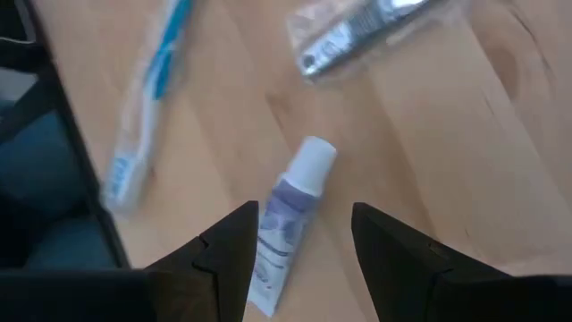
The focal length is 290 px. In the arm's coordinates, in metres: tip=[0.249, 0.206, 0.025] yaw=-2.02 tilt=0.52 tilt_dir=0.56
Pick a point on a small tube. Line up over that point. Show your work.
Small tube: pixel (286, 222)
Going straight down, the gripper lands at: (336, 195)
Gap right in the picture ~ -0.017 m
Gap up in the picture ~ -0.010 m
Picture right, in the arm's axes = (cos(yaw), sin(yaw)) = (cos(-2.02), sin(-2.02)) = (-0.434, -0.901)
Picture up, in the arm's axes = (-sin(yaw), cos(yaw)) = (0.901, -0.434)
Move = gap right * picture right + gap up * picture up = -0.017 * (-0.434, -0.901) + (-0.010) * (0.901, -0.434) = (-0.002, 0.020) m
New position = tip + move = (0.249, 0.206) + (-0.002, 0.020) = (0.247, 0.226) m
Length of the move = sqrt((-0.002)**2 + 0.020**2) = 0.02010 m
Lined up before moving (within 0.02 m)? 0.02010 >= 0.02, so no
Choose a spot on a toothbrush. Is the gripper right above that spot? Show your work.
Toothbrush: pixel (164, 67)
Going straight down, the gripper lands at: (336, 195)
Gap right in the picture ~ -0.100 m
Gap up in the picture ~ 0.067 m
Picture right, in the arm's axes = (cos(yaw), sin(yaw)) = (cos(-2.02), sin(-2.02)) = (-0.434, -0.901)
Picture up, in the arm's axes = (-sin(yaw), cos(yaw)) = (0.901, -0.434)
Move = gap right * picture right + gap up * picture up = -0.100 * (-0.434, -0.901) + 0.067 * (0.901, -0.434) = (0.104, 0.061) m
New position = tip + move = (0.249, 0.206) + (0.104, 0.061) = (0.353, 0.267) m
Length of the move = sqrt(0.104**2 + 0.061**2) = 0.121 m
Lined up (within 0.02 m)? 0.121 >= 0.02, so no
